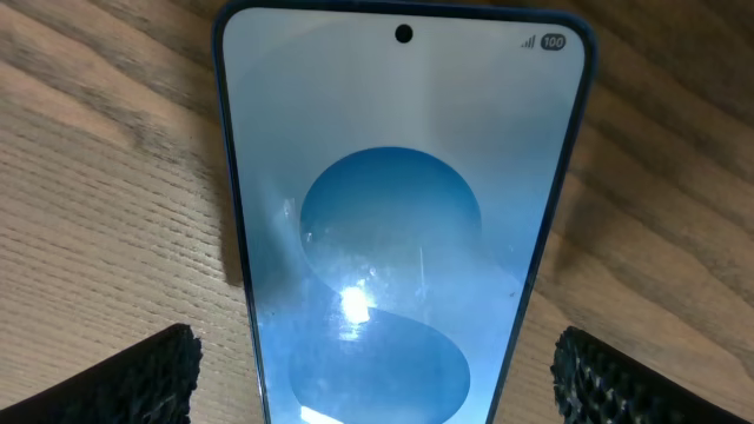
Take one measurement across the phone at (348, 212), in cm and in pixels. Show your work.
Real size: about 7.6 cm
Edge pixels: (235, 212), (553, 212)
Apparent size = 553 - 235 = 318 px
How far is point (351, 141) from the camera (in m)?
0.08
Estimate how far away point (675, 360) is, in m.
0.12
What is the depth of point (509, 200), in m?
0.09
